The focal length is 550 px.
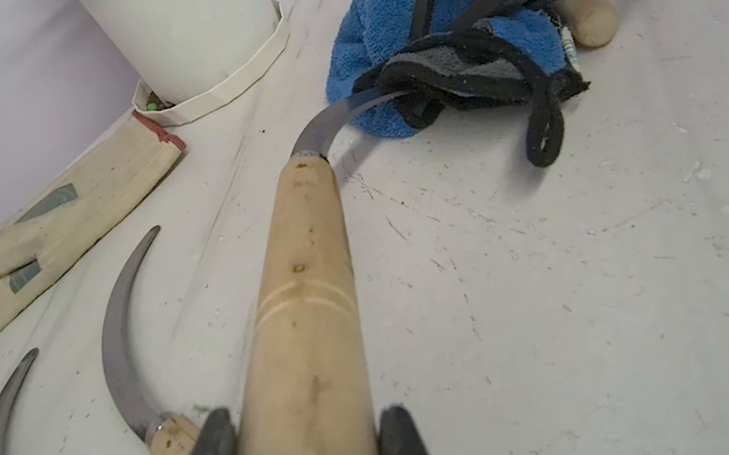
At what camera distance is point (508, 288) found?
9.27 inches

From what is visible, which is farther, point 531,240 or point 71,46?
point 71,46

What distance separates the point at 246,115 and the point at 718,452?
345mm

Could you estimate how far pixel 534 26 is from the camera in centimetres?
27.7

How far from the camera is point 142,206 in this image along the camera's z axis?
40.1cm

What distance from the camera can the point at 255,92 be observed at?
44.4cm

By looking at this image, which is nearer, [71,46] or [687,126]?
[687,126]

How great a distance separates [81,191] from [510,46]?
0.356 meters

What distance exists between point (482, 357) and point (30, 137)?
48.4 cm

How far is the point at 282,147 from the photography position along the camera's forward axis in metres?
0.373

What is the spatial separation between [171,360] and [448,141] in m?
0.181

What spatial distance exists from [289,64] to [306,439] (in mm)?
407

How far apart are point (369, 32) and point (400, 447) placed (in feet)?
0.914

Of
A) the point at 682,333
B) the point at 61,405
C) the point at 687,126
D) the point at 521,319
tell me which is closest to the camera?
the point at 682,333

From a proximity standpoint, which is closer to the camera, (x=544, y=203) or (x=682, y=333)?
(x=682, y=333)

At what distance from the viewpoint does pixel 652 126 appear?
255 millimetres

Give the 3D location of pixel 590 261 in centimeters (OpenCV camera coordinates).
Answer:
(8.6, 1.0, 22.8)

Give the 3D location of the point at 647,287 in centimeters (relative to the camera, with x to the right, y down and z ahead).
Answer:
(10.0, 1.8, 21.3)

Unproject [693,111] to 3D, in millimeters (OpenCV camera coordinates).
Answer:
(143, -49, 251)

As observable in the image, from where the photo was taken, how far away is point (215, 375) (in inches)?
10.68

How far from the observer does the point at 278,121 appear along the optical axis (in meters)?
0.396

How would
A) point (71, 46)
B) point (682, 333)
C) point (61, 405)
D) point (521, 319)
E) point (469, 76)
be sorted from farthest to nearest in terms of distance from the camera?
point (71, 46) > point (61, 405) > point (469, 76) > point (521, 319) > point (682, 333)

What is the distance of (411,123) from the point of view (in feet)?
1.049
